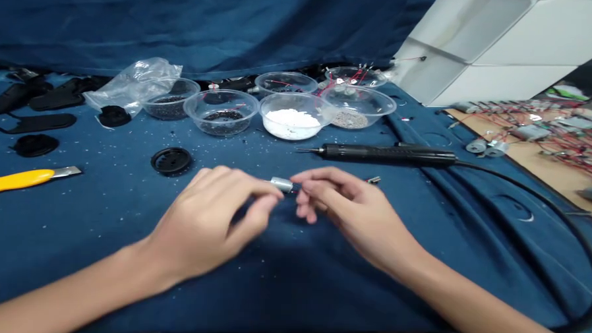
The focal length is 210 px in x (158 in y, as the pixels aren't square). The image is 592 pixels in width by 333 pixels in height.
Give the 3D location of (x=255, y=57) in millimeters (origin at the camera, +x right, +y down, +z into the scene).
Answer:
(-86, -330, 430)

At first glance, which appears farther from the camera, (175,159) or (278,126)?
(278,126)

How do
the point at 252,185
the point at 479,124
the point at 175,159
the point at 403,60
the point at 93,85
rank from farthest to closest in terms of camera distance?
the point at 403,60 → the point at 479,124 → the point at 93,85 → the point at 175,159 → the point at 252,185

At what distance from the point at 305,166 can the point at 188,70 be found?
390 mm

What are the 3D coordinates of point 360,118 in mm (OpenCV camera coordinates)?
(134, -141, 484)

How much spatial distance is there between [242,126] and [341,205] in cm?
27.6

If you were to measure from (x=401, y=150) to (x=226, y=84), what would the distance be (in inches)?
16.13

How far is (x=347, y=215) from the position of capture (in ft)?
0.67

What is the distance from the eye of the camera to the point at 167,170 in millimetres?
284

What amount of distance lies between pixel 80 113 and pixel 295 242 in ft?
1.73

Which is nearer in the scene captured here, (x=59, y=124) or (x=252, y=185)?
(x=252, y=185)

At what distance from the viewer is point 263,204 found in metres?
0.17

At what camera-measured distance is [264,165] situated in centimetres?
34.5

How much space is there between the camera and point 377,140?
0.45 m

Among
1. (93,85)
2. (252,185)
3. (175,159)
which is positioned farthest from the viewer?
(93,85)

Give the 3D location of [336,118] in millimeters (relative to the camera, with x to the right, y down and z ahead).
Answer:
(83, -136, 464)

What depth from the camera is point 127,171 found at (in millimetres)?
277

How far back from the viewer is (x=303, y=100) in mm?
467

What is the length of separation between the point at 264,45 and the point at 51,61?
523 millimetres

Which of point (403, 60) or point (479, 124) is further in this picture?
point (403, 60)

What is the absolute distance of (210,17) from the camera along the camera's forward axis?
339mm

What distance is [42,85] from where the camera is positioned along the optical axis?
0.33 metres

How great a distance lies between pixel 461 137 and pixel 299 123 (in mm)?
323
